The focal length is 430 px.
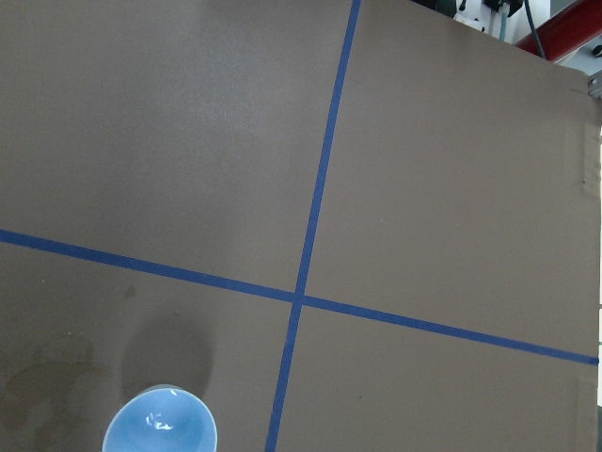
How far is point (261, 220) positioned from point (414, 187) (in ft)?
0.59

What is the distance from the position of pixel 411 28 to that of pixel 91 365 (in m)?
0.50

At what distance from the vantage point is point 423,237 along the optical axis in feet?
1.60

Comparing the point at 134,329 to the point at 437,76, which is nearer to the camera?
the point at 134,329

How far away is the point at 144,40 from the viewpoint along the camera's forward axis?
430mm

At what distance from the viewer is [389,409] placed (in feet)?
1.48

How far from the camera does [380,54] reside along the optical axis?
0.51 metres

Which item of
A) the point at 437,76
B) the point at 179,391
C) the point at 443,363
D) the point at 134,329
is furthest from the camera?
the point at 437,76

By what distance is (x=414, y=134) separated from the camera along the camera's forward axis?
1.648 ft

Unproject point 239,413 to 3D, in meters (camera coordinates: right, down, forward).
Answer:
(-0.058, 0.178, 0.408)

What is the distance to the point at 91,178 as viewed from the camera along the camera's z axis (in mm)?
399

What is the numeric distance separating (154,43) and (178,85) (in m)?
0.05

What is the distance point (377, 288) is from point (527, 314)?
19.5 centimetres

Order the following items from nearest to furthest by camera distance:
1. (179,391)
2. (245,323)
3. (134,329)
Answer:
(179,391)
(134,329)
(245,323)

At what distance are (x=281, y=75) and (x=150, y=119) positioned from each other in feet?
0.48

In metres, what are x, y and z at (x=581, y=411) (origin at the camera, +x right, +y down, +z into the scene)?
(0.334, 0.223, 0.514)

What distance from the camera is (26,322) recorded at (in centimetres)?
36.9

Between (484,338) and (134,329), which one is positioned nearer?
(134,329)

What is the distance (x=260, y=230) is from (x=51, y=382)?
8.87 inches

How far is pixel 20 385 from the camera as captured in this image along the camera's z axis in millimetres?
362

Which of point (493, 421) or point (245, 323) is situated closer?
point (245, 323)

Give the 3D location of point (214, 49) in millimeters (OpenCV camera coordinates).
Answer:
(-89, -181, 449)

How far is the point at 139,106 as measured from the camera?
42.0cm
